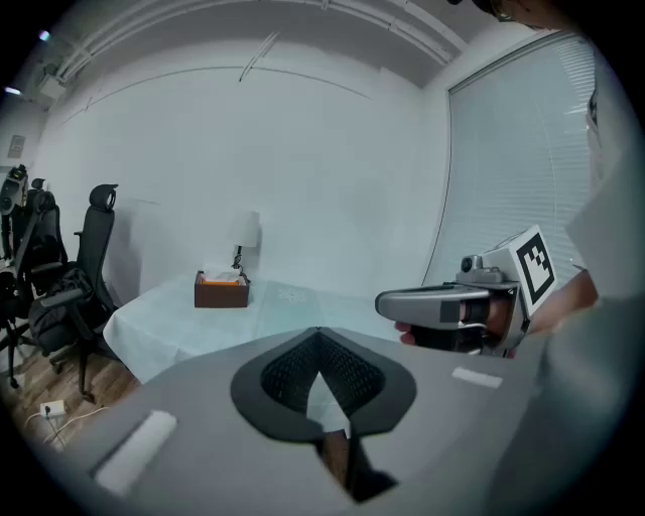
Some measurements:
deeper of the tissue box at x=222, y=289 and point x=343, y=252: Point x=343, y=252.
d(the tissue box at x=222, y=289, point x=334, y=156): 34.4 inches.
sensor-to-point x=357, y=190 distance: 32.8 inches.
lens-to-point x=334, y=156 distance: 30.9 inches.
point x=406, y=295 depth: 5.0 inches.
